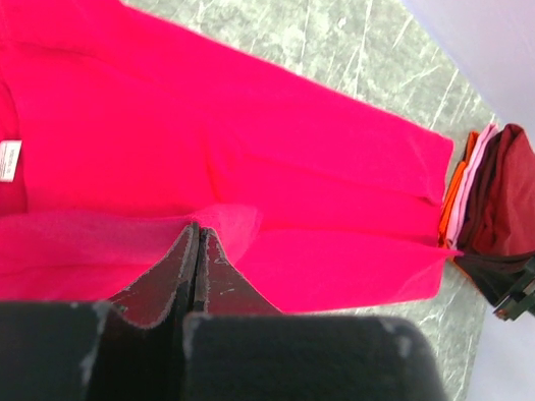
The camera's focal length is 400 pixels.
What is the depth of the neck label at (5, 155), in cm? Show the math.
Actual span ≈ 2.8 cm
Edges: (2, 182), (7, 140)
Span in pixels = sqrt((7 - 2)^2 + (182 - 140)^2) = 42 px
Depth = focal length * actual span / span in pixels = 400 * 2.8 / 42 = 26.7 cm
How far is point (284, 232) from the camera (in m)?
0.424
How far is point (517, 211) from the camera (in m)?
0.587
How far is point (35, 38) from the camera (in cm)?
26.4
